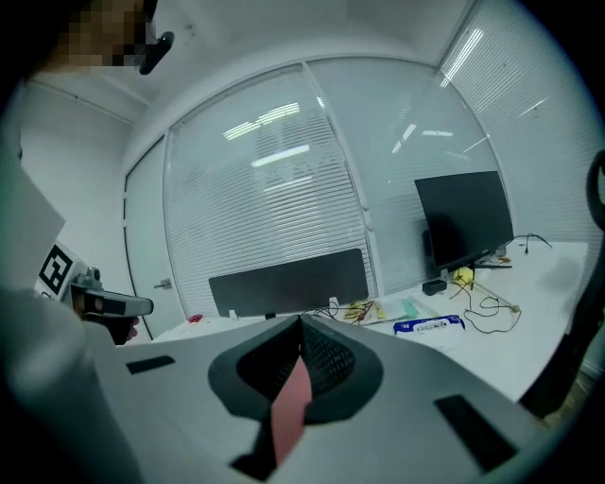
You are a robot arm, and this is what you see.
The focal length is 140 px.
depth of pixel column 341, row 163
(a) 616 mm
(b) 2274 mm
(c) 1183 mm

(a) 616 mm

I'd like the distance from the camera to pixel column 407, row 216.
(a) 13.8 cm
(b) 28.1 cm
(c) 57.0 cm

(c) 57.0 cm

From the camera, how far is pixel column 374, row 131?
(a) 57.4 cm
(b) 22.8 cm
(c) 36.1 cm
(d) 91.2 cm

(a) 57.4 cm

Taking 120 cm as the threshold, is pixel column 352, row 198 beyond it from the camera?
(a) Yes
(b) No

(b) No

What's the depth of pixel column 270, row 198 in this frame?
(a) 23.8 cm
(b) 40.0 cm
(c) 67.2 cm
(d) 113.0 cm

(c) 67.2 cm

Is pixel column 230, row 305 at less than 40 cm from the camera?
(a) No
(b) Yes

(a) No

